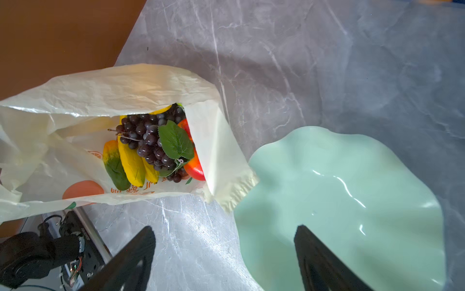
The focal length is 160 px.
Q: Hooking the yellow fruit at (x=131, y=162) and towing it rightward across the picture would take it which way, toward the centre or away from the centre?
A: Toward the centre
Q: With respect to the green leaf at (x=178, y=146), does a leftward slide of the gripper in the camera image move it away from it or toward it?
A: Toward it
